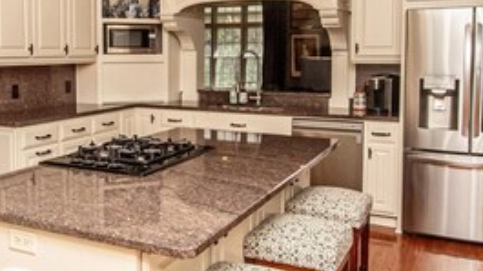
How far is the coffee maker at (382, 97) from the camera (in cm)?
416.4
